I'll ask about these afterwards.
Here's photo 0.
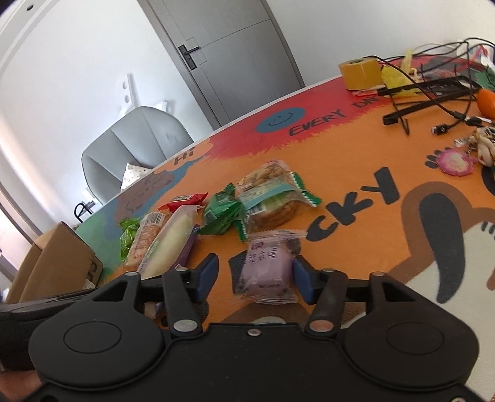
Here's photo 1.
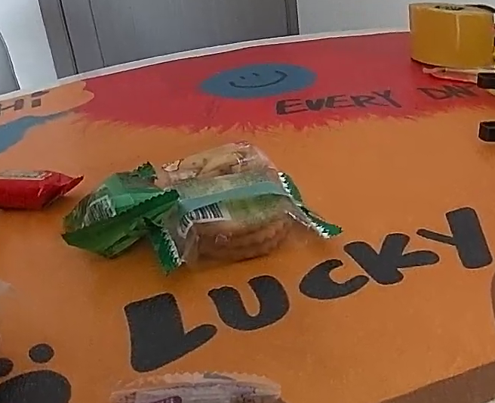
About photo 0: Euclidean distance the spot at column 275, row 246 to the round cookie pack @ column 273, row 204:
2.8 inches.
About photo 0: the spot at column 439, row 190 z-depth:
6.0 inches.
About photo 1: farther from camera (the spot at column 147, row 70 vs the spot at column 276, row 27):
The spot at column 276, row 27.
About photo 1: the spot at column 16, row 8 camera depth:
68.4 inches.
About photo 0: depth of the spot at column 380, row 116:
10.6 inches.
